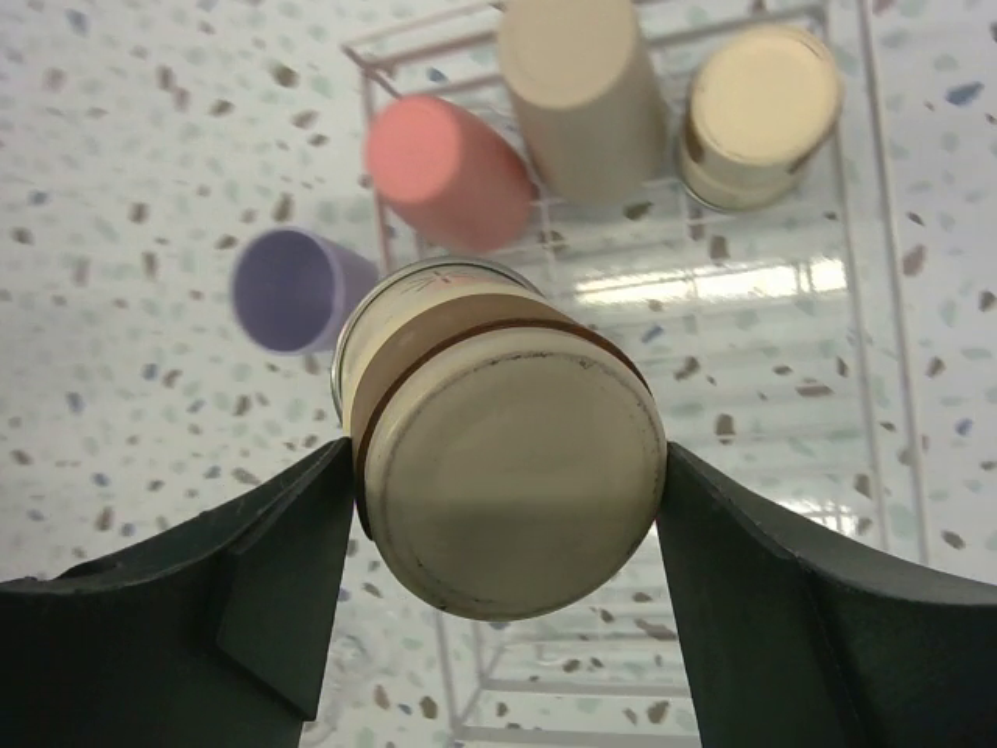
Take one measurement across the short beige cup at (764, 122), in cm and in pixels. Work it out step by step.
Actual span ≈ 6.5 cm
Opposite edges: (695, 74), (811, 156)
Span in pixels = √((811 − 695)² + (156 − 74)²) = 142 px
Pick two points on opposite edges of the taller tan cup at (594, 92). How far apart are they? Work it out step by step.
Actual span ≈ 6.4 cm
Opposite edges: (516, 118), (653, 74)
Span in pixels = √((653 − 516)² + (118 − 74)²) = 144 px
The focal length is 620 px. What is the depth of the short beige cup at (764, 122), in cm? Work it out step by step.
Depth = focal length × actual span ÷ span in pixels = 620 × 6.5 ÷ 142 = 28.4 cm
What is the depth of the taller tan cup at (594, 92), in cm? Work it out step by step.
Depth = focal length × actual span ÷ span in pixels = 620 × 6.4 ÷ 144 = 27.6 cm
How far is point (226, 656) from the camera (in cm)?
8.0
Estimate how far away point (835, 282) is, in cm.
39.1
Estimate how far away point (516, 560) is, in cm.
12.8
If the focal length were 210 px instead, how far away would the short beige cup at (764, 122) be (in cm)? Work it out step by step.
Depth = focal length × actual span ÷ span in pixels = 210 × 6.5 ÷ 142 = 9.6 cm
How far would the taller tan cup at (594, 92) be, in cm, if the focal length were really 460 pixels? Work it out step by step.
Depth = focal length × actual span ÷ span in pixels = 460 × 6.4 ÷ 144 = 20.4 cm
